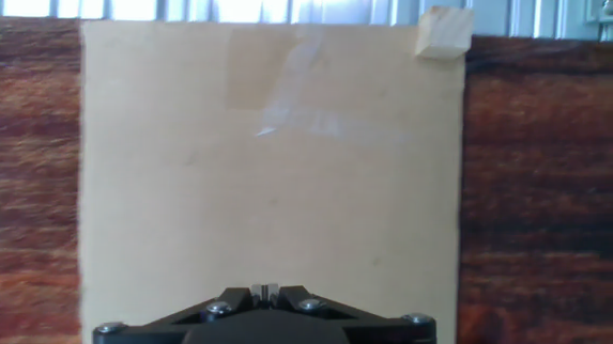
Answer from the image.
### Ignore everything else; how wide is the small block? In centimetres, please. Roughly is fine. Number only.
4

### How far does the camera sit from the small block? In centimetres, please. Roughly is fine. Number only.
35

